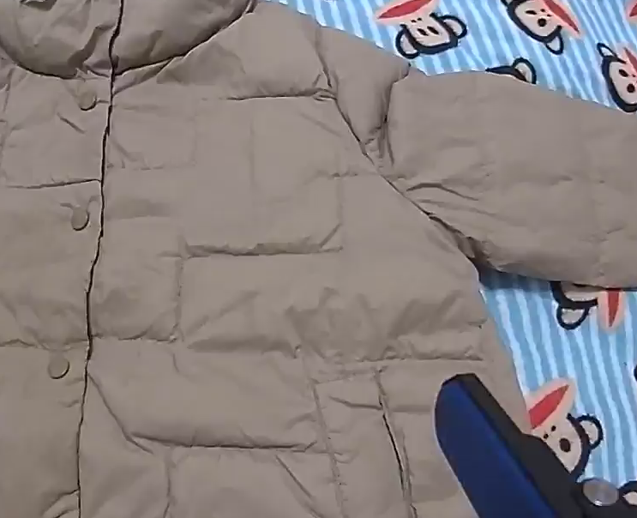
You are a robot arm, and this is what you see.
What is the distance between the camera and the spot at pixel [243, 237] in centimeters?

approximately 33.7 centimetres

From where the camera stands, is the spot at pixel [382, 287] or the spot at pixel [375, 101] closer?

the spot at pixel [382, 287]

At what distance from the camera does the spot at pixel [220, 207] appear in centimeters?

approximately 34.2 centimetres

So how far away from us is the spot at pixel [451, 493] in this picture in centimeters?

approximately 28.9 centimetres

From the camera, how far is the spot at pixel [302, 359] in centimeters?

approximately 30.8 centimetres

